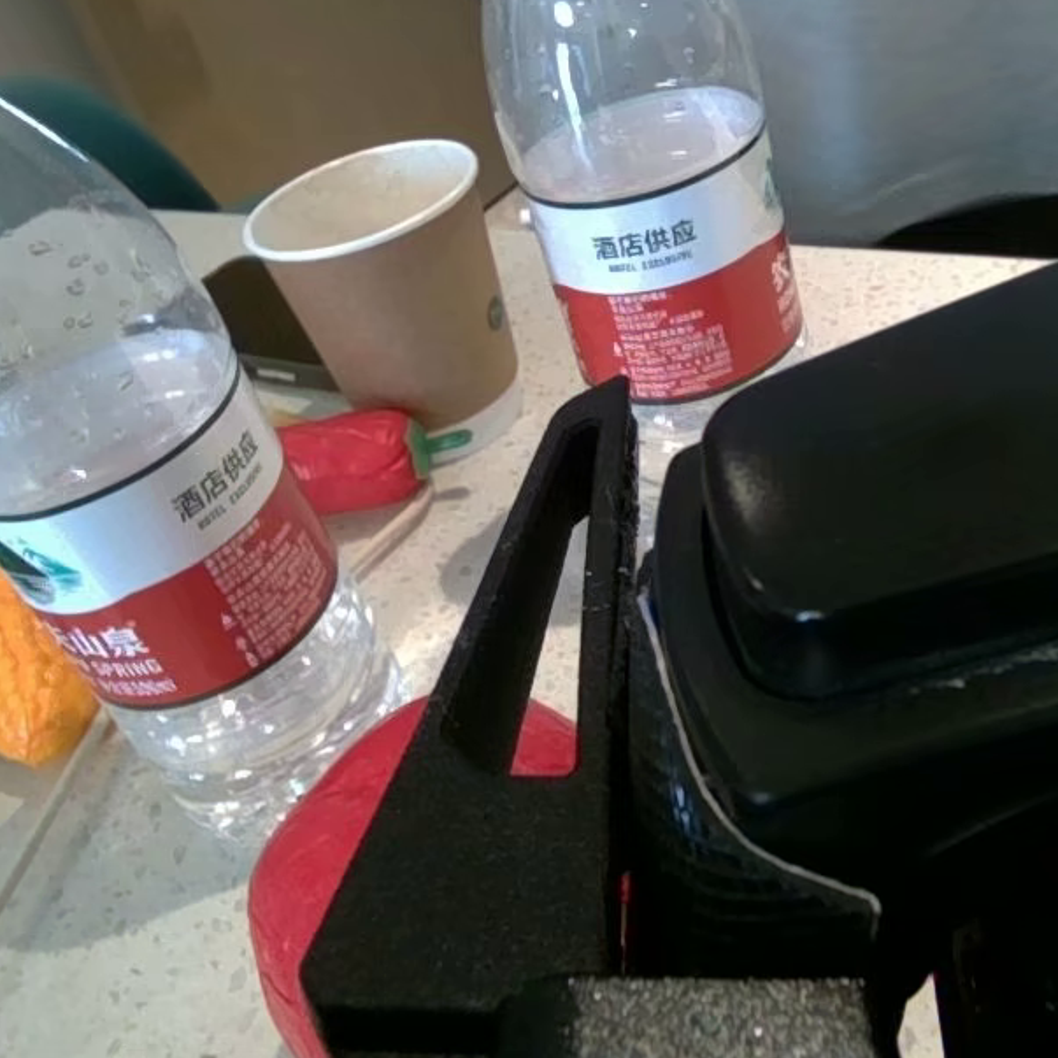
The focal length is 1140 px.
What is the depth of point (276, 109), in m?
2.297
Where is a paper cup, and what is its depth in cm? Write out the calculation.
Location: (407, 360)
Endpoints: (304, 326), (498, 286)
Apparent span = sqrt((498 - 304)^2 + (326 - 286)^2) = 198 px
True span ≈ 6.5 cm
Distance from the camera = focal length * true span / apparent span = 1140 * 6.5 / 198 = 37.4 cm
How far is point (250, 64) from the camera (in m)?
2.229
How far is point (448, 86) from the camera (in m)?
2.731
